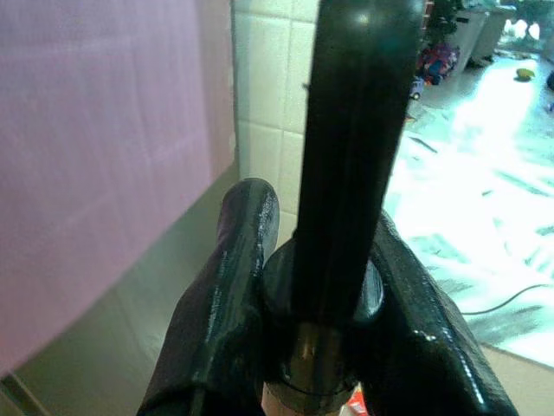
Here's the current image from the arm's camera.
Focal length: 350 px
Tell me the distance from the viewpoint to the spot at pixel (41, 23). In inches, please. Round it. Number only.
12

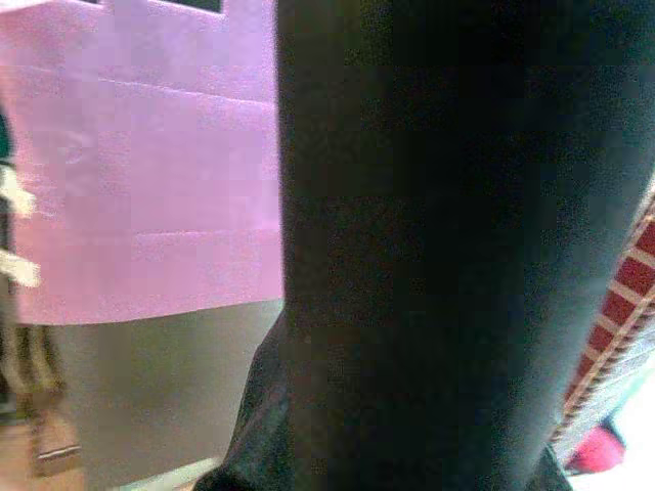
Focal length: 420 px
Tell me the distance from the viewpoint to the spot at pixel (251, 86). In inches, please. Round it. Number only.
18

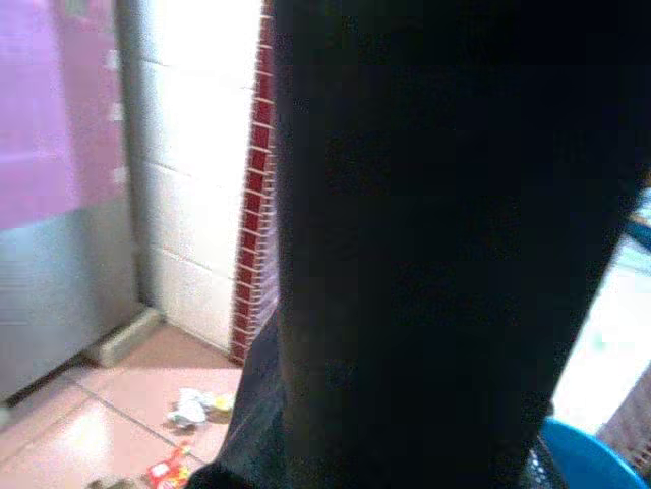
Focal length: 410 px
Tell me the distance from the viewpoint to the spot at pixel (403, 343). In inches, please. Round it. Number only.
3

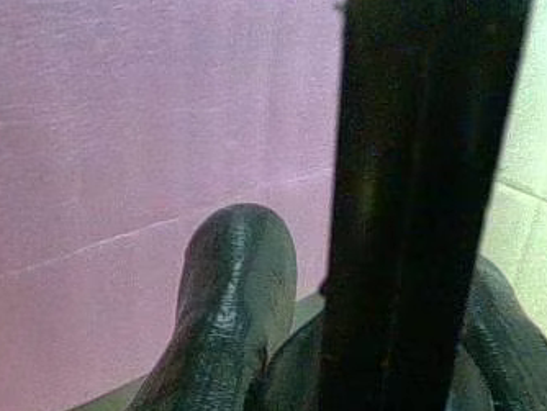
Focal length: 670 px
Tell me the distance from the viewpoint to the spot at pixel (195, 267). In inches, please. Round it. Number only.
4

